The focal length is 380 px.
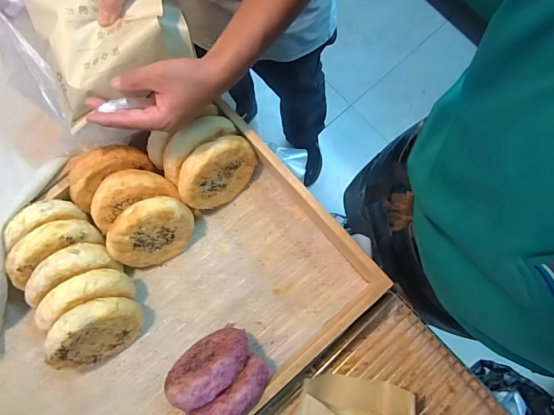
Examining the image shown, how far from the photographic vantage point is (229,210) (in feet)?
1.967

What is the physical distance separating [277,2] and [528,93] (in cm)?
30.1

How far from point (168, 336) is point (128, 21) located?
1.375 ft

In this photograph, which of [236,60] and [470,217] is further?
[236,60]

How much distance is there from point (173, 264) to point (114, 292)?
0.098 m

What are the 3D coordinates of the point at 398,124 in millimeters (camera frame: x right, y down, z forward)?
(461, -315, 1463)

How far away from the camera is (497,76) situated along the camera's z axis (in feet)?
0.809

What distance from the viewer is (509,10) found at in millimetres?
227

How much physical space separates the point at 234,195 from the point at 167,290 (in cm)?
17.4

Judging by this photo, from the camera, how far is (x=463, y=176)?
0.288 m

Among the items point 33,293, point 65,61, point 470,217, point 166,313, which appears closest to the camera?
point 470,217

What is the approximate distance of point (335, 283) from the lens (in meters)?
0.573

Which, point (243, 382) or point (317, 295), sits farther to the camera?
point (317, 295)

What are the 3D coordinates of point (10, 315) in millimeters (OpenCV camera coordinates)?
(-397, 161, 574)

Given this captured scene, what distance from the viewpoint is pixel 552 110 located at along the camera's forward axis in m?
0.201

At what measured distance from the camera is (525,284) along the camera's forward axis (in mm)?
243

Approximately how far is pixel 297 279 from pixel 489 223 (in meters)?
0.356

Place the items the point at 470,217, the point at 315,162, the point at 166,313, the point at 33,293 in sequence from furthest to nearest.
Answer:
the point at 315,162 → the point at 166,313 → the point at 33,293 → the point at 470,217

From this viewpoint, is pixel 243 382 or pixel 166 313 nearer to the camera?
pixel 243 382

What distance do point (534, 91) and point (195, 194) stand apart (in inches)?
16.07

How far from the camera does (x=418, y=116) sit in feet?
4.801

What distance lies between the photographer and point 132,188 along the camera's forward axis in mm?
510

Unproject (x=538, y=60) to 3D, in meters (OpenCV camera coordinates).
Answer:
(0.142, -0.080, 0.210)
